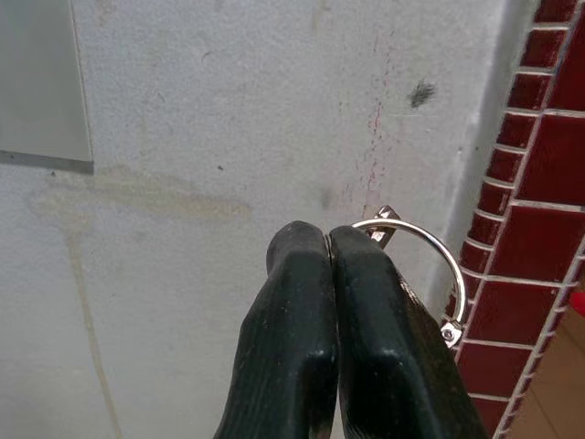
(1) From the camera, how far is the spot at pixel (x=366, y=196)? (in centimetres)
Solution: From where the picture was taken, the spot at pixel (x=366, y=196) is about 26.3 cm away.
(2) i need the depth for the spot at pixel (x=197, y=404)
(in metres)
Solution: The distance between the lens and the spot at pixel (x=197, y=404) is 0.383 m.
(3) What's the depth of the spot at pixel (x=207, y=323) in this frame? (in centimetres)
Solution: The range from the camera to the spot at pixel (x=207, y=323) is 33.5 cm.
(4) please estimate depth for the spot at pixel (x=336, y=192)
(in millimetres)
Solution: From where the picture was taken, the spot at pixel (x=336, y=192) is about 265 mm away.
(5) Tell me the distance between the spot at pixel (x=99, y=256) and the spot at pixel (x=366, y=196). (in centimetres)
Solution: As the crow flies, the spot at pixel (x=99, y=256) to the spot at pixel (x=366, y=196) is 23.2 cm.
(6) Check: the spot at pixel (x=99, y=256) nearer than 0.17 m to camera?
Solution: Nope.
